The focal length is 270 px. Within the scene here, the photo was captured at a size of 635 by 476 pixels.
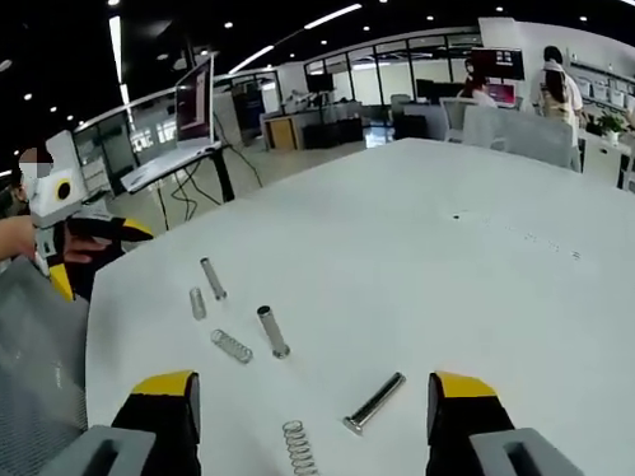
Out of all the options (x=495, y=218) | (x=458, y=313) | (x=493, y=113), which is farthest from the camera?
(x=493, y=113)

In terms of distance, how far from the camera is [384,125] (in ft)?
16.46

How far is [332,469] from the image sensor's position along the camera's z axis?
0.13m

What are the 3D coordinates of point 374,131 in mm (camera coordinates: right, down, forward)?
(1170, -2167, 5105)

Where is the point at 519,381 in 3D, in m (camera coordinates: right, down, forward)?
(0.172, 0.113, 0.153)

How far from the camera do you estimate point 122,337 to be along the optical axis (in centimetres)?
27.4

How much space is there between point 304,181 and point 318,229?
11.53 inches

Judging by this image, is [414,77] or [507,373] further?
[414,77]

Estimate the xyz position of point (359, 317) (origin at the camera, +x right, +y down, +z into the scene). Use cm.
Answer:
(4.3, 7.9, 26.0)

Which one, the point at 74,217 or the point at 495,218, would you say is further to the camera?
the point at 495,218

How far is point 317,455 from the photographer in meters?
0.14

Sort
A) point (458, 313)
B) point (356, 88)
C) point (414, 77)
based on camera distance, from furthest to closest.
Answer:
point (356, 88)
point (414, 77)
point (458, 313)

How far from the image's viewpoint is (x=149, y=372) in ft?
0.73

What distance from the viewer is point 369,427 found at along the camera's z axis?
158mm

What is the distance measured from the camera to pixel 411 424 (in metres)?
0.15

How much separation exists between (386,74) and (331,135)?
1.92 metres

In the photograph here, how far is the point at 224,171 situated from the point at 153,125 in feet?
16.53

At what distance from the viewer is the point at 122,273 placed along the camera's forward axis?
44.0 cm

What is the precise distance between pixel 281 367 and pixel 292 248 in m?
0.21

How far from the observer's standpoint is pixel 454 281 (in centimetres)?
27.7

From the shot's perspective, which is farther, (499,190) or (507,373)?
(499,190)

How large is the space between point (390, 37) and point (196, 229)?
6042 mm

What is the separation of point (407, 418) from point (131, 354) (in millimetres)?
308
